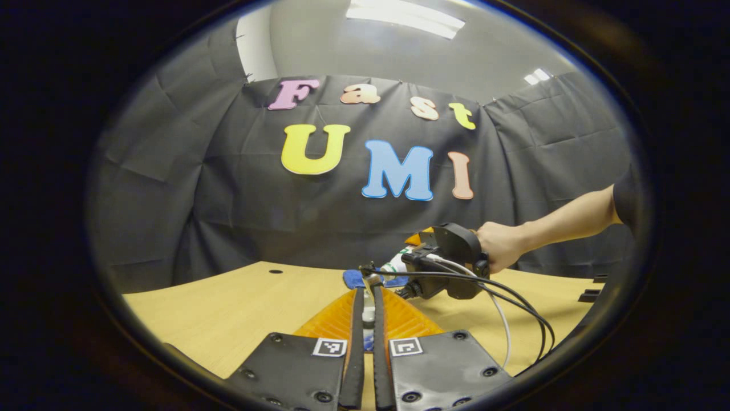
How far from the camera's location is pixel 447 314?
32.9 cm

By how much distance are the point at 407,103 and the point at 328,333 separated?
1304mm

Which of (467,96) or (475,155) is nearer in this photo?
(475,155)

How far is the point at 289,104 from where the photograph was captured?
87.4 cm

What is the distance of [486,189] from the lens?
3.110ft

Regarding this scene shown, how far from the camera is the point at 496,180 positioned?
36.91 inches

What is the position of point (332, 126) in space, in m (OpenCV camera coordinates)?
(-0.196, -0.506, 0.887)

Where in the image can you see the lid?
(370,280)

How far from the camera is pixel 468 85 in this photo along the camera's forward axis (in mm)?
1152

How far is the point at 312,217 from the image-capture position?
814 mm

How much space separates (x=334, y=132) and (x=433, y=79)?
3.869ft

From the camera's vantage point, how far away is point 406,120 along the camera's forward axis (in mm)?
972

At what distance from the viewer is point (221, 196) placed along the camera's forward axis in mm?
716

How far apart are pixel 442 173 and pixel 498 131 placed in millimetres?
723

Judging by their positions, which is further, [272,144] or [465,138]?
[465,138]

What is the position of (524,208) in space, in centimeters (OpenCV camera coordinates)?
(93.8, -0.5, 80.4)

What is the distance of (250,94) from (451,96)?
151.3 cm
